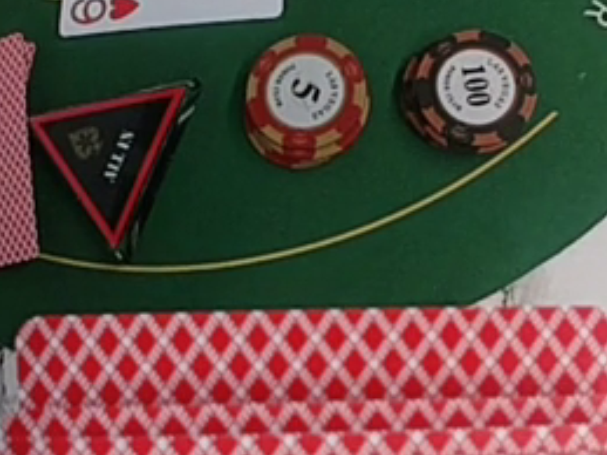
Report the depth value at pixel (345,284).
Roughly 0.264 meters from the viewpoint.
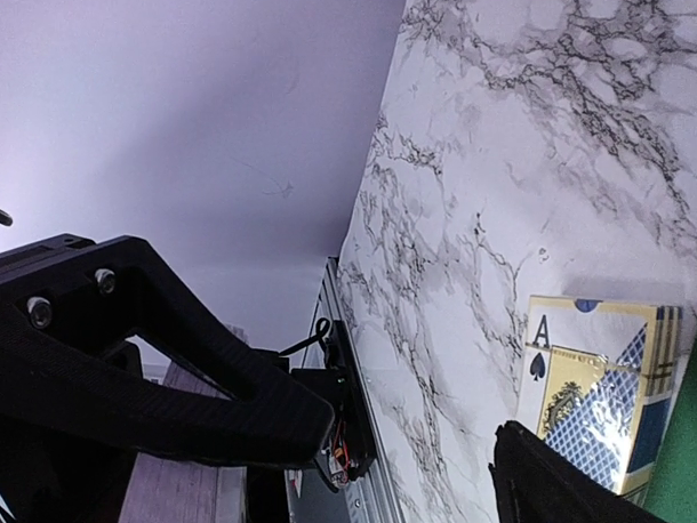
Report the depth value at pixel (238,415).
Roughly 0.064 meters from the viewpoint.
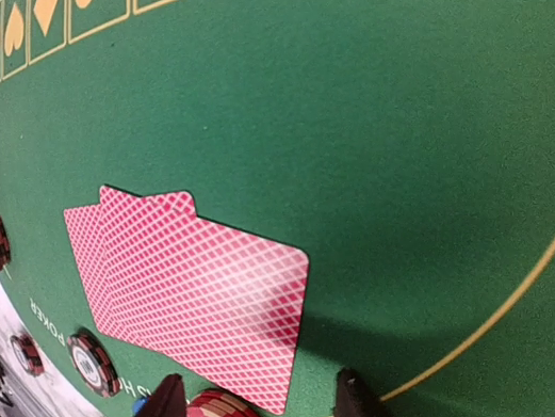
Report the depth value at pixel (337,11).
Roughly 0.073 meters from the viewpoint.
